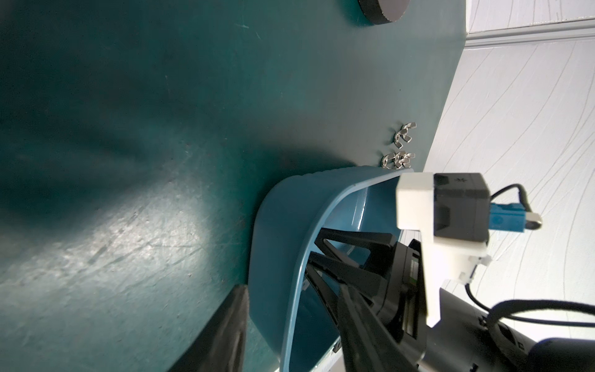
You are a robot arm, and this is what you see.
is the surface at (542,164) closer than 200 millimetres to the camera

No.

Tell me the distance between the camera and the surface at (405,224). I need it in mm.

141

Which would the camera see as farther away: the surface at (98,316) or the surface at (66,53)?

surface at (98,316)

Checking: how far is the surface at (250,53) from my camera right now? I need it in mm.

132

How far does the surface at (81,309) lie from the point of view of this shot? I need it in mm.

103

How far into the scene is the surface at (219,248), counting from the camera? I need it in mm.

154

